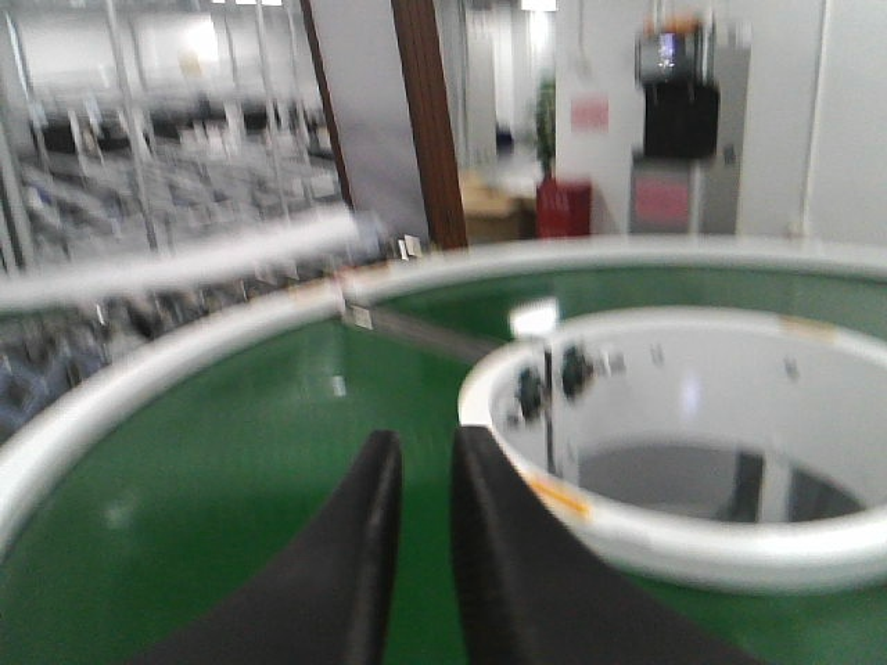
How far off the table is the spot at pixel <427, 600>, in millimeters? Measured up from the table, the spot at pixel <427, 600> is at 0 mm.
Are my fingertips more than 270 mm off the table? yes
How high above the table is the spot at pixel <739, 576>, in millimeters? The spot at pixel <739, 576> is 21 mm above the table.
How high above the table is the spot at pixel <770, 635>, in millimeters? Relative to the table, the height of the spot at pixel <770, 635> is 0 mm.
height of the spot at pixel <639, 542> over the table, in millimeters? The spot at pixel <639, 542> is 36 mm above the table.
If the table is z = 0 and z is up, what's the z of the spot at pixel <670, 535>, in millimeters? Relative to the table, the height of the spot at pixel <670, 535> is 41 mm.
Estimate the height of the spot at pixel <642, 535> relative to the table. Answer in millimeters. Relative to the table, the height of the spot at pixel <642, 535> is 39 mm.
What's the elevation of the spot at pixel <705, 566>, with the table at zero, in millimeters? Relative to the table, the height of the spot at pixel <705, 566> is 27 mm.
